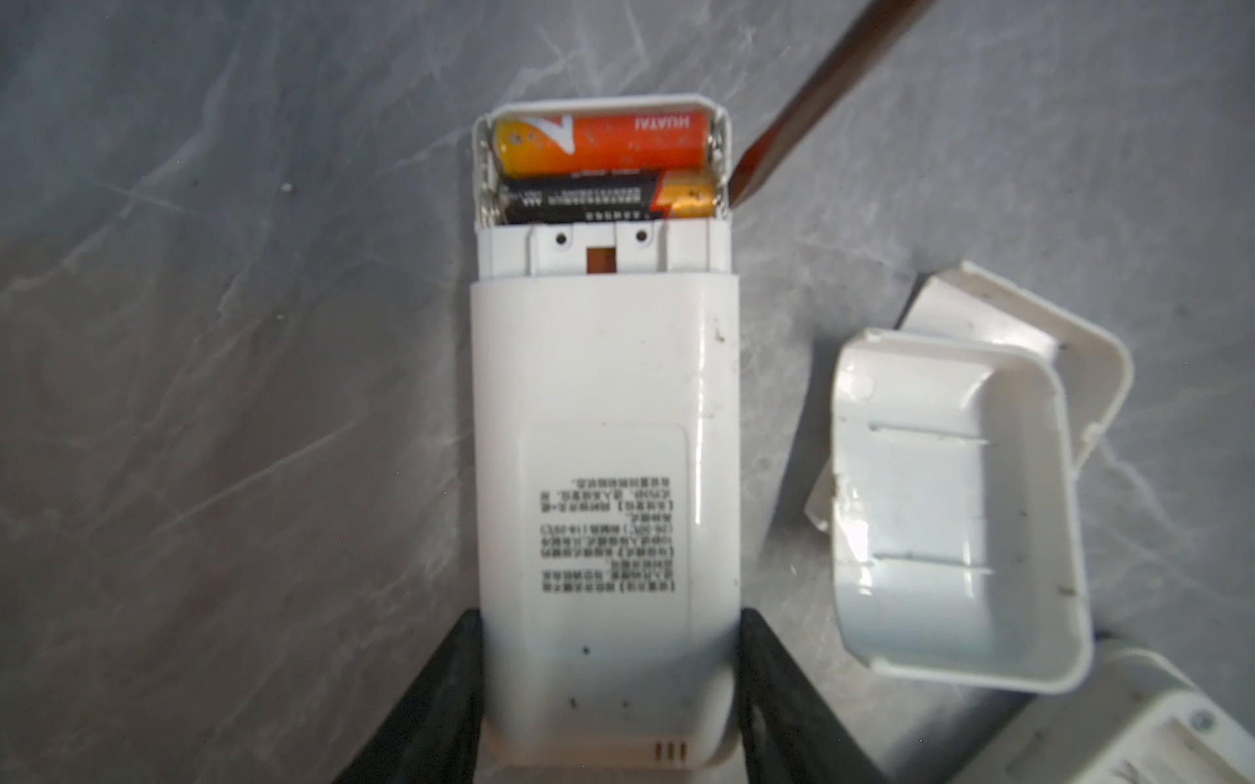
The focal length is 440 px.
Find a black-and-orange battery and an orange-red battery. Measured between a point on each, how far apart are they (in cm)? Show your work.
Black-and-orange battery: pixel (642, 194), depth ≈ 8.7 cm
Orange-red battery: pixel (608, 142), depth ≈ 8.7 cm
Difference across the image ≈ 1.2 cm
Depth difference = 8.7 − 8.7 = 0.0 cm
Total distance = √(difference across the image² + depth difference²) = √(1.2² + 0.0²) = 1.2 cm
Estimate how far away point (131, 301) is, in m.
0.114
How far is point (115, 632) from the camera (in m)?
0.118
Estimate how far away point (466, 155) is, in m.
0.103
